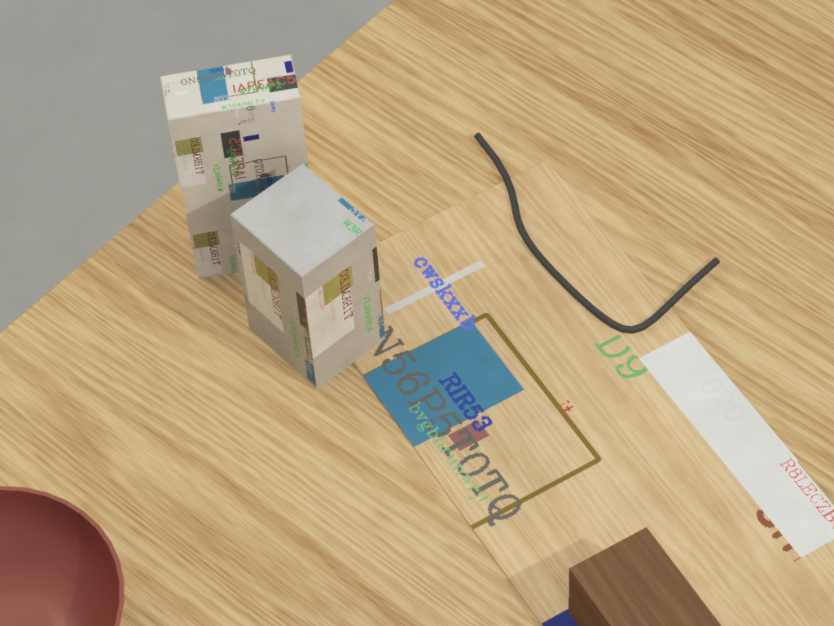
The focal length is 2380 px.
**How far from the camera would you say point column 433, row 227 is? Reply in plain English.**
It's 1.71 meters away.

**Point column 234, row 130 is less than 0.73 meters from camera, true? (Y/N)**
N

**Please tell me the depth of the box near column 231, row 146 as seen from the camera. Reply in plain English.**
The box near column 231, row 146 sits about 1.59 meters away.

**Pick the farther one: point column 318, row 326 or point column 162, row 156. Reply in plain English.**
Point column 162, row 156, it's more distant.

